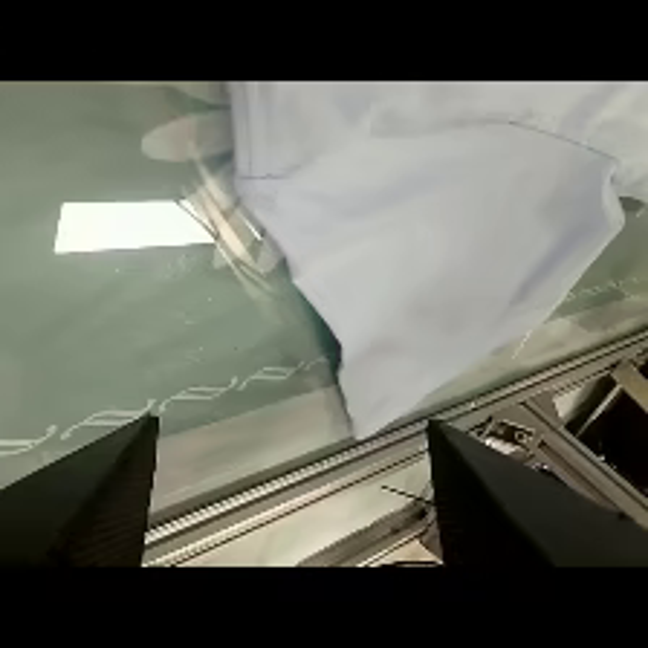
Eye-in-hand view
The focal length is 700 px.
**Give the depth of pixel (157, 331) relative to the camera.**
The camera is 8.6 inches from pixel (157, 331).

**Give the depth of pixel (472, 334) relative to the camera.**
The camera is 14.9 inches from pixel (472, 334).

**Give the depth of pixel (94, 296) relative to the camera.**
The camera is 7.7 inches from pixel (94, 296).

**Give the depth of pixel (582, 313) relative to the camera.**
The camera is 18.7 inches from pixel (582, 313).

